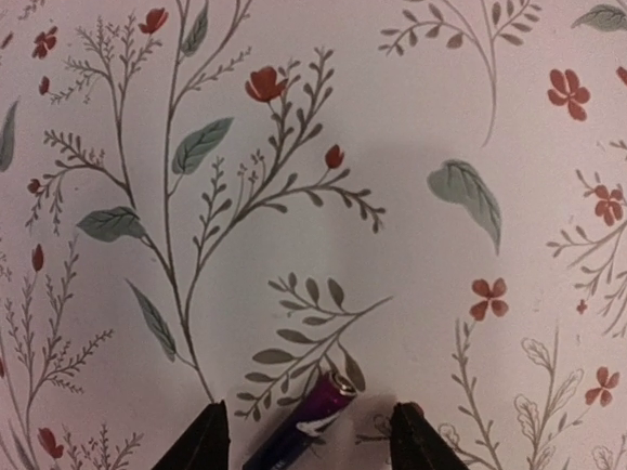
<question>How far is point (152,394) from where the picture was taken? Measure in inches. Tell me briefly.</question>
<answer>The distance from the camera to point (152,394) is 4.1 in.</answer>
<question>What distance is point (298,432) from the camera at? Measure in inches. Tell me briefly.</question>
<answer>From where the picture was taken, point (298,432) is about 3.5 in away.</answer>
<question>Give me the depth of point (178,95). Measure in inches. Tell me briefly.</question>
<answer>Seen from the camera, point (178,95) lies at a depth of 4.2 in.</answer>
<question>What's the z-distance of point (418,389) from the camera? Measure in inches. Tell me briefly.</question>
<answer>Seen from the camera, point (418,389) lies at a depth of 3.7 in.</answer>
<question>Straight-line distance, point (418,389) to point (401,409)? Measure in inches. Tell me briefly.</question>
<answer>A straight line from point (418,389) to point (401,409) would be 0.4 in long.</answer>
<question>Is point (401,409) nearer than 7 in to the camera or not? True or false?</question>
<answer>true</answer>
